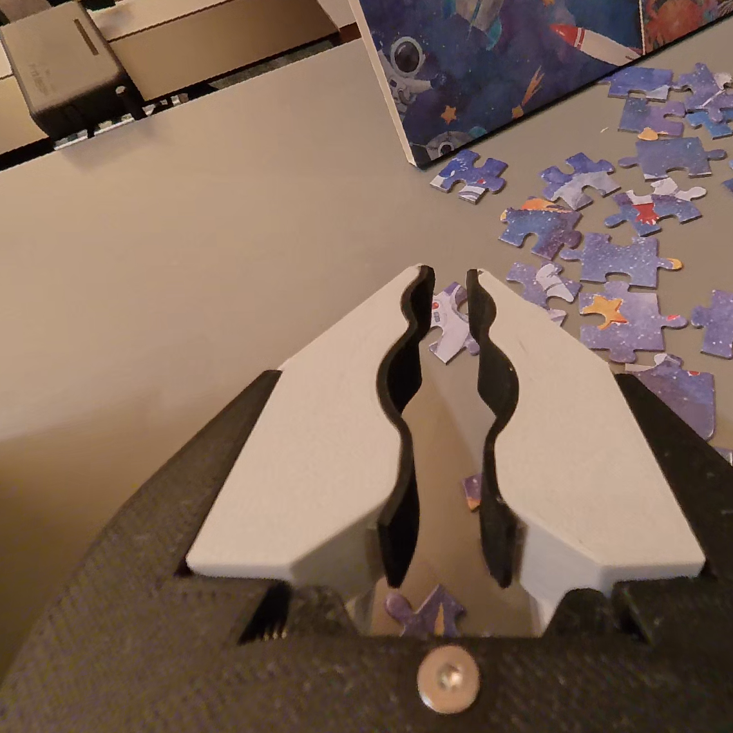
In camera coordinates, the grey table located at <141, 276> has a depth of 273 millimeters.
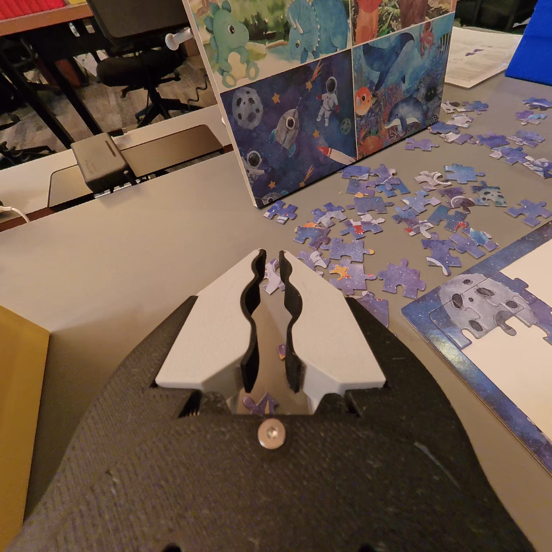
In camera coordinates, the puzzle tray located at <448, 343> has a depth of 172 millimeters.
